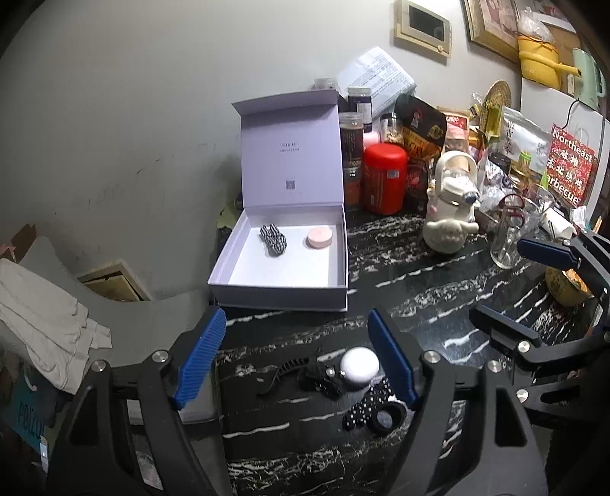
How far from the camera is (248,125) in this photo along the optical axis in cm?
48.2

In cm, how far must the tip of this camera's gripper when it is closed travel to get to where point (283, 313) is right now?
25.3

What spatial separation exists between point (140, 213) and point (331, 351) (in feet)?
2.22

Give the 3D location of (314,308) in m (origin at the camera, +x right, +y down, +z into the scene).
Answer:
(0.028, 0.101, 0.362)

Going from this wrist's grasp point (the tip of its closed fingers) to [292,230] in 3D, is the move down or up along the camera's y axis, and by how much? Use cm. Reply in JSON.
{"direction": "up", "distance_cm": 6.6}

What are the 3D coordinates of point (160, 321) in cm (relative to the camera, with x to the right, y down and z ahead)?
(-49.2, 27.7, 70.9)

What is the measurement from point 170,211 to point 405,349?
725mm

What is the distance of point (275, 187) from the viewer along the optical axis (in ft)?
1.64

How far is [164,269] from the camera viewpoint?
765mm

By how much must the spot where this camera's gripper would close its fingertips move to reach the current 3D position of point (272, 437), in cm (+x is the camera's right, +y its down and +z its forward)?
(-3.1, 20.7, 8.9)

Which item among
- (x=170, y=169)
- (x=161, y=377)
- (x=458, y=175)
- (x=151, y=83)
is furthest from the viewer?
(x=170, y=169)

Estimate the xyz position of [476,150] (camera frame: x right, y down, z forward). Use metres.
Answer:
(0.543, -0.284, 0.512)

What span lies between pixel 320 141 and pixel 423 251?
313 millimetres

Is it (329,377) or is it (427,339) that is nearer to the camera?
(329,377)

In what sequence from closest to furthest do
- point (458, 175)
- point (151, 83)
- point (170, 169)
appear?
point (458, 175) → point (151, 83) → point (170, 169)

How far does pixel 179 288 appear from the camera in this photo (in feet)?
2.75

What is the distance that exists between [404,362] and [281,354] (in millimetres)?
279

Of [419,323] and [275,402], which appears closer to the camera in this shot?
[275,402]

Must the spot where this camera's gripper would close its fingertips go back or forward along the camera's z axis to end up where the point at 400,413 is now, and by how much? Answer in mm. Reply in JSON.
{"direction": "forward", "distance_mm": 72}

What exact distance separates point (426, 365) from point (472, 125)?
2.668 ft

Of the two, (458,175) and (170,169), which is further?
(170,169)

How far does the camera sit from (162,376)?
2.48 inches

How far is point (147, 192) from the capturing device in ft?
1.92

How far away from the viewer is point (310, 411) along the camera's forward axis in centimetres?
24.4

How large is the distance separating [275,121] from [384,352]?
0.51 meters

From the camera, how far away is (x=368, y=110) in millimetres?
476

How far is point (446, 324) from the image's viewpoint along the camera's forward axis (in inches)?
11.85
